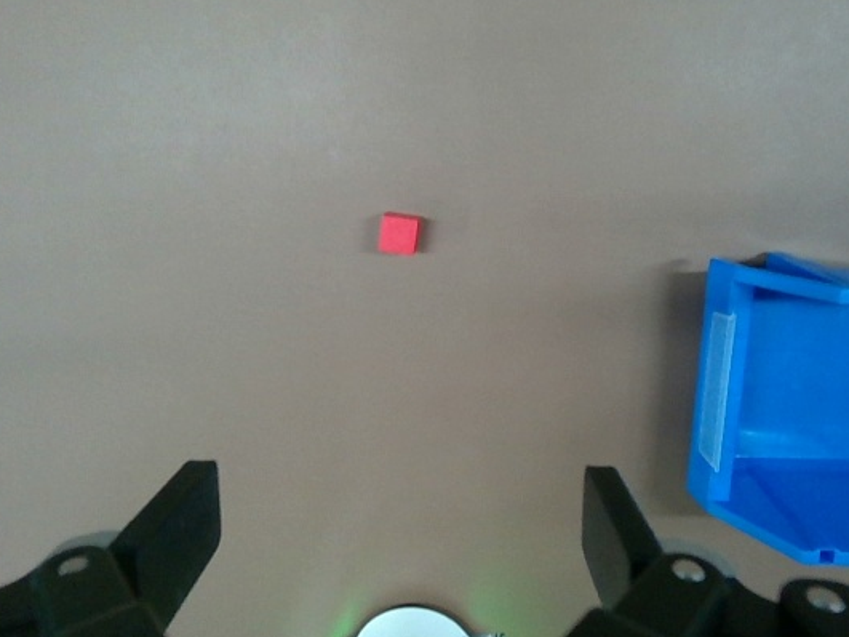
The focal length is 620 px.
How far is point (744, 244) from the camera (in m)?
0.62
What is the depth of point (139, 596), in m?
0.12
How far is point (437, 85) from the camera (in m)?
0.61
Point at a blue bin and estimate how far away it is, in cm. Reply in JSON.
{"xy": [817, 455], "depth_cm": 65.7}
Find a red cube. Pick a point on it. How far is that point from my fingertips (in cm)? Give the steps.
Where the fingertips would meet: at (402, 505), depth ≈ 16.4 cm
Red cube: at (398, 228), depth ≈ 60.5 cm
Ahead = object depth - fingertip depth = 60.5 - 16.4 = 44.1 cm
Right of the fingertips ≈ -3.1 cm
Down from the fingertips ≈ -10.4 cm
Distance = sqrt(ahead^2 + right^2 + down^2) = sqrt(44.1^2 + (-3.1)^2 + (-10.4)^2) = 45.4 cm
